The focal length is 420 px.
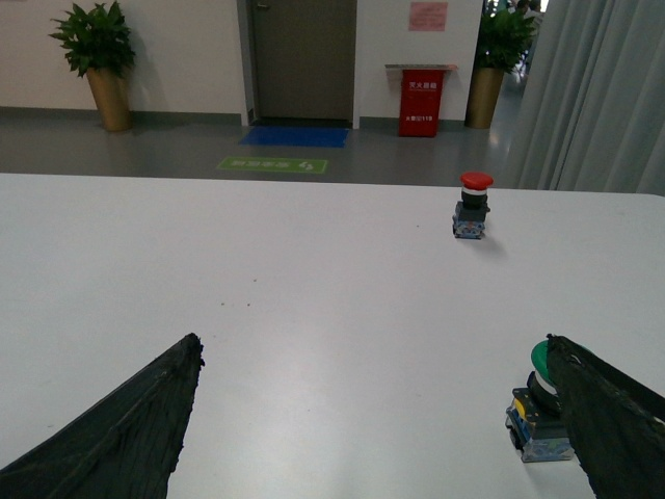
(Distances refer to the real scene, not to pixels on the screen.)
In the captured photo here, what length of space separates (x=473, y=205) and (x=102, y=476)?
0.471m

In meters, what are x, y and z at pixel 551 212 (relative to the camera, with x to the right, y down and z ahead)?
(0.301, -0.058, 0.569)

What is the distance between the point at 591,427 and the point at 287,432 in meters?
0.225

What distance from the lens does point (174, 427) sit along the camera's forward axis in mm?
86

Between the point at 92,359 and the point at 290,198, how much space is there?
1.131 ft

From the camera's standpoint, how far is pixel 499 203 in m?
0.590

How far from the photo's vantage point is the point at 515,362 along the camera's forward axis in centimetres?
33.1

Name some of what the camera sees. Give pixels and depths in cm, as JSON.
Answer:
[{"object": "red button", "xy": [474, 206], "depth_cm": 48.2}, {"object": "green button", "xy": [530, 421], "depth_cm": 23.2}]

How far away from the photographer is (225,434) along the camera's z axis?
0.273 metres

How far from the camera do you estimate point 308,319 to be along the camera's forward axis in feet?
1.225

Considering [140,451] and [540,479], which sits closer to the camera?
[140,451]

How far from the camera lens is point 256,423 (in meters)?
0.280

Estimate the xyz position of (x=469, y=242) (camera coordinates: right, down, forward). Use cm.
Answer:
(16.2, -1.4, 49.4)

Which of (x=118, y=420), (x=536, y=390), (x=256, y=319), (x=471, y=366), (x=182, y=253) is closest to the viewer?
(x=118, y=420)

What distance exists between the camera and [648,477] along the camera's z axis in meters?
0.070

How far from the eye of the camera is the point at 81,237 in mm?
502

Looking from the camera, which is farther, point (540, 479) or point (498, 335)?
point (498, 335)

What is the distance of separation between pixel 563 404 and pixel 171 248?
457 mm
